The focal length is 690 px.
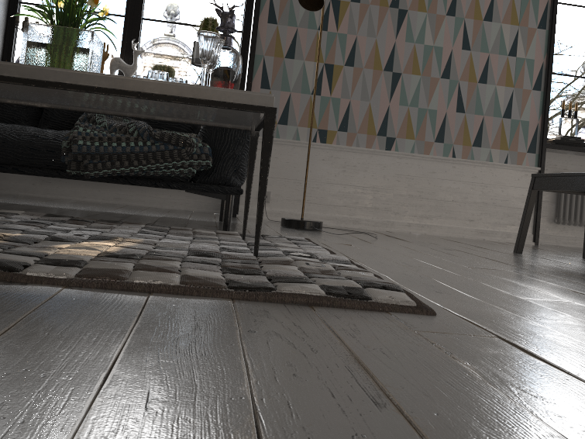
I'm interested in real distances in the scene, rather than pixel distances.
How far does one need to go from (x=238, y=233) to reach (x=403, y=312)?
1.73 m

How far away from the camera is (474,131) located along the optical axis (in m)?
5.18

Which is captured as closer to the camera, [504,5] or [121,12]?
[504,5]

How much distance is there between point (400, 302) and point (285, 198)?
11.8ft

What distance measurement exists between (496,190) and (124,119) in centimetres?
297

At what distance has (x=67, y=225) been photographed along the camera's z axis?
8.45 ft

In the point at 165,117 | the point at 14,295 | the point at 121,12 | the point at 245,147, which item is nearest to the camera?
the point at 14,295

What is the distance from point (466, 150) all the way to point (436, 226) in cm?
63

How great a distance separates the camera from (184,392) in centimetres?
75

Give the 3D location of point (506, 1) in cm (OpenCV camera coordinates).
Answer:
(166, -169, 515)

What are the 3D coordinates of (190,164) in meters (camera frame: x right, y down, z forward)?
(-0.47, -0.26, 3.20)

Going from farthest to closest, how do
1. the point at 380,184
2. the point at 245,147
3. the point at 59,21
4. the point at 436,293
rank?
the point at 380,184
the point at 245,147
the point at 59,21
the point at 436,293

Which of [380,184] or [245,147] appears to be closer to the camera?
[245,147]

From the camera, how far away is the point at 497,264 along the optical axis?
2.92m

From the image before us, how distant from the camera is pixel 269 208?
5012 mm

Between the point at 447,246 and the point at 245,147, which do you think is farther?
the point at 447,246

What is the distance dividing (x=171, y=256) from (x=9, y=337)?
0.91 meters

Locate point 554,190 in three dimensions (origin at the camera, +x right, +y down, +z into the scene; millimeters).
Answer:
(1385, -153, 3585)

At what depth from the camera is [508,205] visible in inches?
206

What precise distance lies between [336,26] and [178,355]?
14.6 feet

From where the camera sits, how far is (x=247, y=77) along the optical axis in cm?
491

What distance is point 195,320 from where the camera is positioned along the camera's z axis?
1128mm

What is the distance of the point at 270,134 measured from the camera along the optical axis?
2.03m
